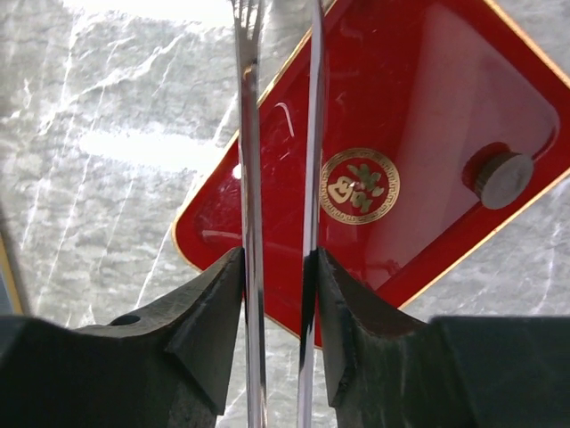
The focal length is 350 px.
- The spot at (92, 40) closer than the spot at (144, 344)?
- No.
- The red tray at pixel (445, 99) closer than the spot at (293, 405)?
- Yes.
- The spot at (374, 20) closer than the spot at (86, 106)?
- Yes.
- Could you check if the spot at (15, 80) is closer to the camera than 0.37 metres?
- Yes.
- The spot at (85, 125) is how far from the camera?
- 0.242 metres.
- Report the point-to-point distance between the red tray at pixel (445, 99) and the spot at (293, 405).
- 0.303 metres.
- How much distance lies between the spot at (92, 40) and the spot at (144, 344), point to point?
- 0.234 metres.
